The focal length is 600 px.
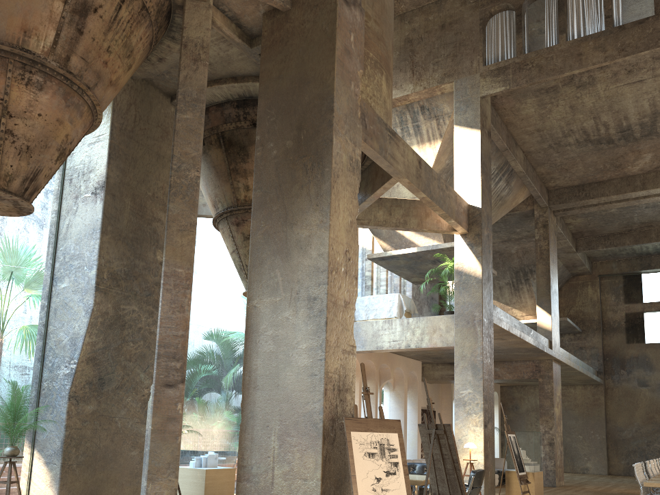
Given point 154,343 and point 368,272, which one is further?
point 368,272

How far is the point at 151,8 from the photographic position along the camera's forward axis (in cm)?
719

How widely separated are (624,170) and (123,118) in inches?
593

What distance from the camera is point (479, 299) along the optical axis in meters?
12.5

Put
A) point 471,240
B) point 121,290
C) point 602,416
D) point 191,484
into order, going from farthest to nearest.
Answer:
point 602,416, point 471,240, point 191,484, point 121,290

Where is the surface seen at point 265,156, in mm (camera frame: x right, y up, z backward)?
(-748, 1037, -7207)

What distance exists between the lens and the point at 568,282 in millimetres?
27627

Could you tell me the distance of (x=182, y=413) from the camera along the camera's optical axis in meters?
6.13

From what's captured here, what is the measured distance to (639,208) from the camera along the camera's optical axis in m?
21.1

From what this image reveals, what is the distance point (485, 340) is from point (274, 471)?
745cm

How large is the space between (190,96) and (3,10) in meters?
1.94

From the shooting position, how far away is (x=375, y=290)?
5824 centimetres

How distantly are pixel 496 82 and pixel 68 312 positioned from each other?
10.1 m

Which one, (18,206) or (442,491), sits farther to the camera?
(442,491)

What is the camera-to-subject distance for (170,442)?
601cm

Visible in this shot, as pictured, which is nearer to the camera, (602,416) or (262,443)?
(262,443)

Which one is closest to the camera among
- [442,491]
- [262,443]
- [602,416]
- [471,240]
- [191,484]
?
[262,443]

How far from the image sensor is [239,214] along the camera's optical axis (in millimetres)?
9864

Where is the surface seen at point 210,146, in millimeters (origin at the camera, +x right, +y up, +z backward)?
(-1912, 1587, -9921)

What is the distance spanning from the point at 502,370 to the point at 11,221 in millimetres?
36523

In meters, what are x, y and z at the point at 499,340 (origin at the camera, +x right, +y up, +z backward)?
(4.31, -2.35, -15.11)

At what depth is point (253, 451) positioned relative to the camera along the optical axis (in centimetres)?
616

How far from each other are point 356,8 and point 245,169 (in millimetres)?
3098
